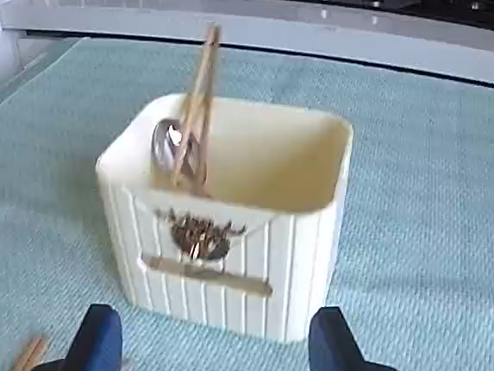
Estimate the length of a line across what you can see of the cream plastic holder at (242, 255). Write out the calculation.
Actual span ≈ 15.5 cm
Opposite edges: (103, 198), (338, 231)
Span in pixels = √((338 − 103)² + (231 − 198)²) = 237 px
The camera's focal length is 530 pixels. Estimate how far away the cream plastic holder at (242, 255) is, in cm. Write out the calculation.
Distance from the camera = focal length × actual span / span in pixels = 530 × 15.5 / 237 = 34.7 cm
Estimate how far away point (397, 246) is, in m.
0.455
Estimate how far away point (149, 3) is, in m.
0.855
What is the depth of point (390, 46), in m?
0.712
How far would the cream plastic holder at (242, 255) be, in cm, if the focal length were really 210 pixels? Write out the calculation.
Distance from the camera = focal length × actual span / span in pixels = 210 × 15.5 / 237 = 13.7 cm
